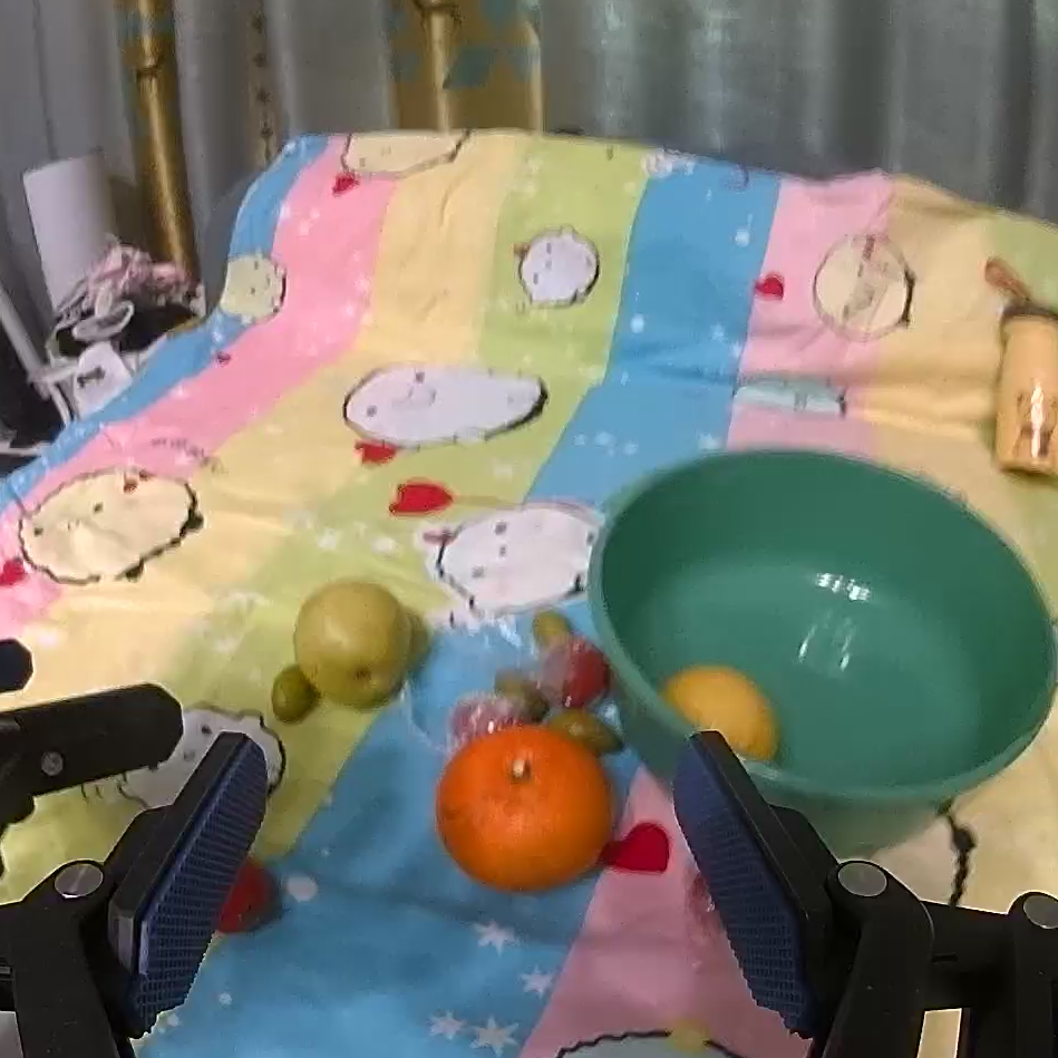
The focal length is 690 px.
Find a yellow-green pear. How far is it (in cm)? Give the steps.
Pixel: (355, 641)
Edge pixels: (305, 601), (401, 684)
Size in pixels = sqrt((401 - 305)^2 + (684 - 601)^2) = 127 px
Real size: about 5.8 cm
Depth = focal length * real size / size in pixels = 690 * 5.8 / 127 = 31.5 cm
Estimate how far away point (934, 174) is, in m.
0.734
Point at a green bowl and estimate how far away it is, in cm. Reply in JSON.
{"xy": [869, 544], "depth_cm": 32.0}
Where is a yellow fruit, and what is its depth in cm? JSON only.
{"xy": [722, 710], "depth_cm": 24.2}
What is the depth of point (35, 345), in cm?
127.7
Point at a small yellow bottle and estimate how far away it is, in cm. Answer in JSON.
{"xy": [1032, 405], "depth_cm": 39.8}
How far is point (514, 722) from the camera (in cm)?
27.6
